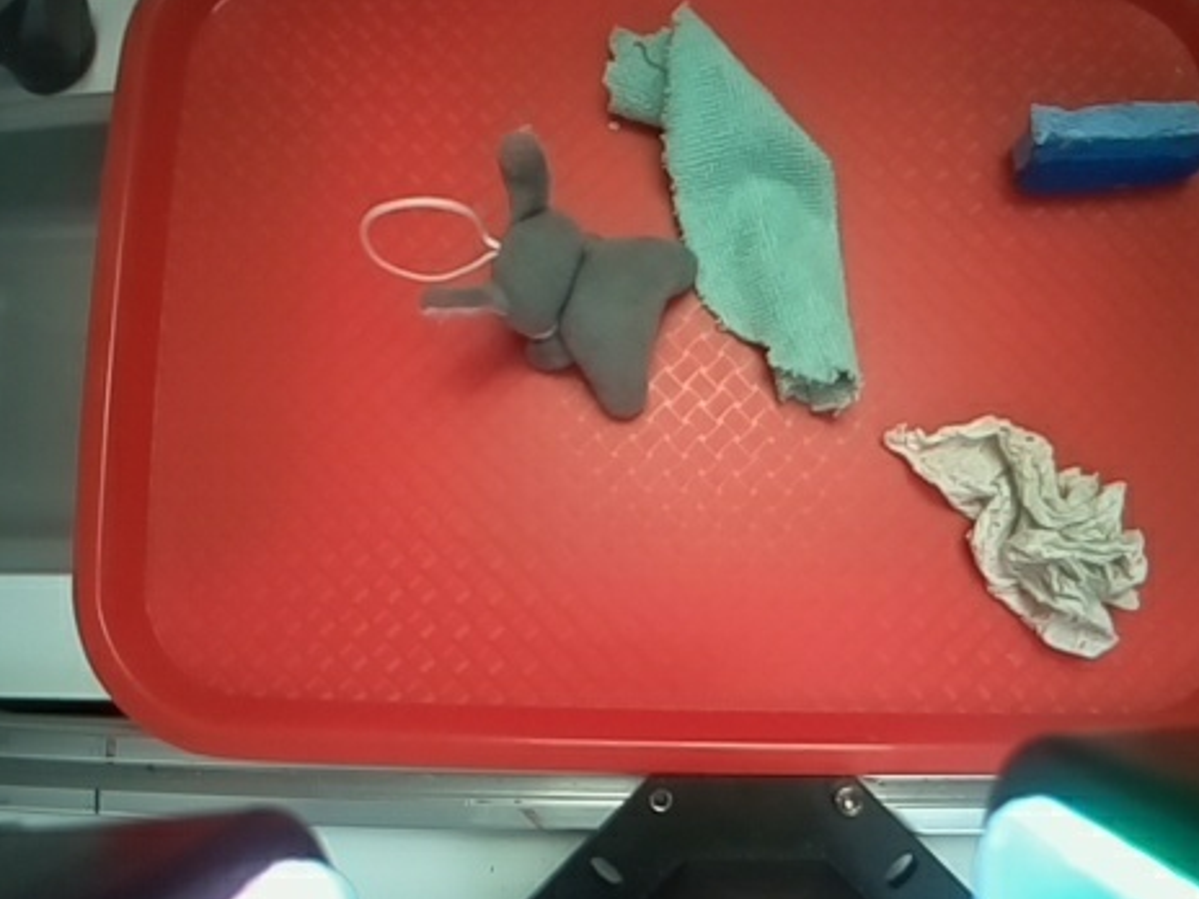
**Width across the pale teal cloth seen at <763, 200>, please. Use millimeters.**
Somewhere near 56 mm.

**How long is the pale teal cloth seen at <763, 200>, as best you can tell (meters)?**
Estimated 0.14 m.

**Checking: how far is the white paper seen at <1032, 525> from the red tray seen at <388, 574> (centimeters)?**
Roughly 22 cm.

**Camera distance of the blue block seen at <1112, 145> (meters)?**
0.28 m from the camera.

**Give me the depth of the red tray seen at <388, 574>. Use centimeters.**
It's roughly 29 cm from the lens.

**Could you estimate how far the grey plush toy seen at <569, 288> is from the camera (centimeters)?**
27 cm, roughly.

